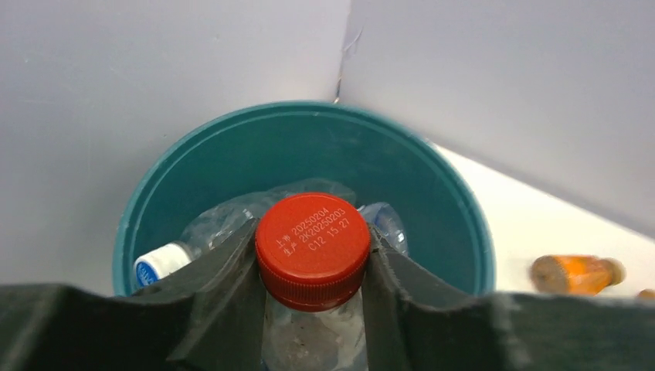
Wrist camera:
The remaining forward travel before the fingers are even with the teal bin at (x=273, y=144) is 15 centimeters.
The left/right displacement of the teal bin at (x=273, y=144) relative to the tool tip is 4 centimeters left.
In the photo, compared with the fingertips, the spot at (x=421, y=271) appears lower.
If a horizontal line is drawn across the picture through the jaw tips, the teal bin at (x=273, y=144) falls above it.
